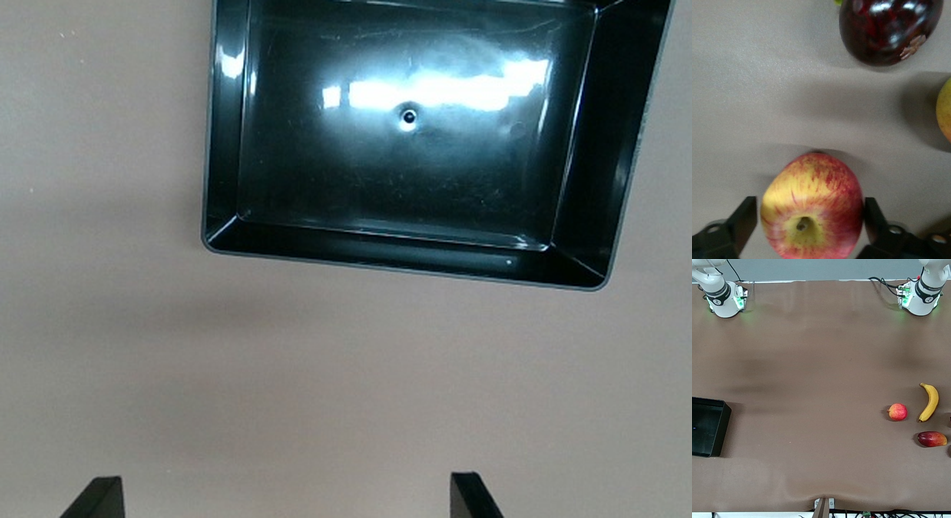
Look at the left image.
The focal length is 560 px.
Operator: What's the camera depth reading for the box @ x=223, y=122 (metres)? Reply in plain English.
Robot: 0.461 m or so.
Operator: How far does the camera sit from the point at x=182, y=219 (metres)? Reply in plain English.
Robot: It's 0.526 m away.
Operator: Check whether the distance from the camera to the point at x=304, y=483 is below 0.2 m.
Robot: no
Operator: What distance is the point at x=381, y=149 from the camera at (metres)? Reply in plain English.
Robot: The camera is 0.513 m from the point at x=381, y=149.
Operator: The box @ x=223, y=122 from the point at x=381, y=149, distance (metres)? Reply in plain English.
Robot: Looks like 0.144 m.
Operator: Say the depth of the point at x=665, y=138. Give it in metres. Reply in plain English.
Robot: 0.515 m from the camera.
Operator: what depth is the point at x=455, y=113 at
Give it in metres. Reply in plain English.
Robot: Somewhere near 0.508 m.
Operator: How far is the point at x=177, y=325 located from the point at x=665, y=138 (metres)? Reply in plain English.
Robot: 0.493 m
